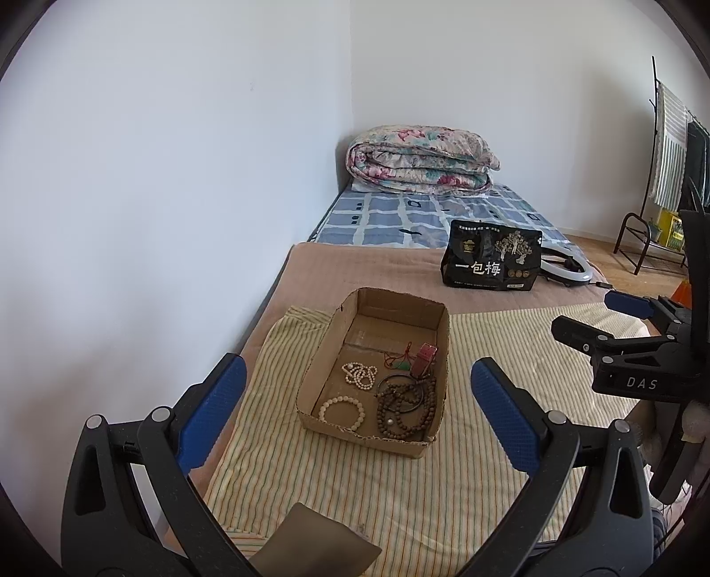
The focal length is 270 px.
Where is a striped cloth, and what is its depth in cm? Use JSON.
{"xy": [355, 488], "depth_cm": 26.1}
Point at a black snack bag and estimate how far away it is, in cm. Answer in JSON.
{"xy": [491, 262], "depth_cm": 56.2}
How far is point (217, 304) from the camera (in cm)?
40.4
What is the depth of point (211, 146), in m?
0.335
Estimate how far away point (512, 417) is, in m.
0.074
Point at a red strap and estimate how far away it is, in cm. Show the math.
Location: (425, 358)
Edges: (416, 377), (431, 345)
Apparent size = √((431 - 416)² + (377 - 345)²) = 35 px
Actual size ≈ 5.0 cm
Depth = focal length · actual size / apparent size = 270 · 5.0 / 35 = 38.6 cm
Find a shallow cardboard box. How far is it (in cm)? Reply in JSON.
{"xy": [326, 344], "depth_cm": 39.4}
